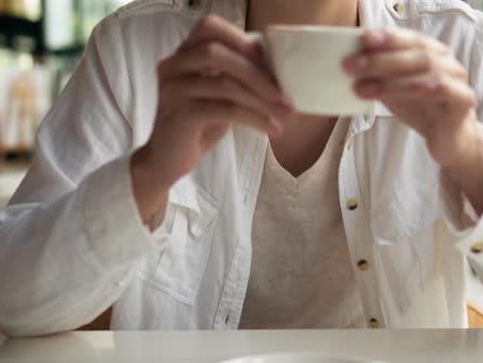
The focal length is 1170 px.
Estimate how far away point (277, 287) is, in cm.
148.8
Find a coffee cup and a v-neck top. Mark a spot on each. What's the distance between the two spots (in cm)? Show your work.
Coffee cup: pixel (314, 67), depth ≈ 89.8 cm
V-neck top: pixel (301, 249), depth ≈ 147.8 cm
Difference across the image ≈ 17.5 cm
Depth difference = 147.8 − 89.8 = 58.0 cm
Distance = √(difference across the image² + depth difference²) = √(17.5² + 58.0²) = 60.6 cm
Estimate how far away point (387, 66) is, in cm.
93.0
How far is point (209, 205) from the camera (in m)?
1.424
